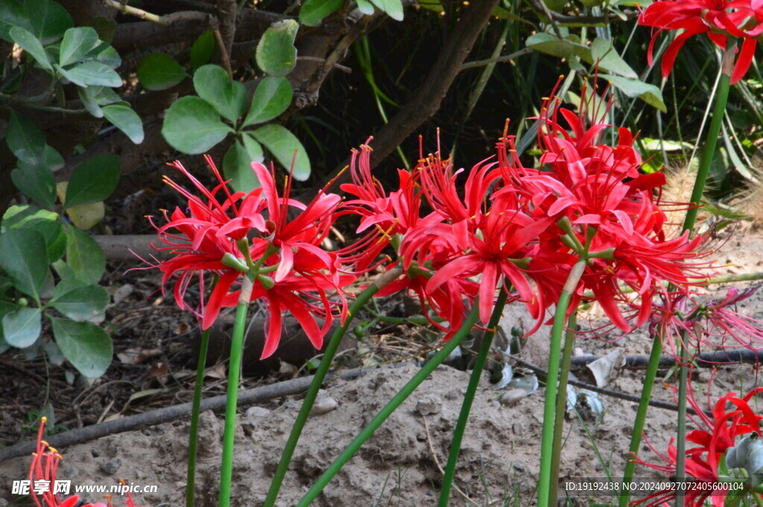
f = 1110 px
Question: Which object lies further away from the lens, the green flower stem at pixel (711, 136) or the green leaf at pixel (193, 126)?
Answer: That would be the green leaf.

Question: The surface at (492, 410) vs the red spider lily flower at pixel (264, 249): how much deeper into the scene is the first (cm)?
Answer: It's 56.2 cm farther away.

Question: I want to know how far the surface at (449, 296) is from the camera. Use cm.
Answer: 86.4 cm from the camera.

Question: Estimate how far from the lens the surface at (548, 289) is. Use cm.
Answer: Estimated at 84.8 cm.

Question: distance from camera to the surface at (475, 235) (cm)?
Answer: The surface at (475, 235) sits about 84.0 cm away.

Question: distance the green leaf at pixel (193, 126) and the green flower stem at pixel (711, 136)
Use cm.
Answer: Close to 44.7 cm.

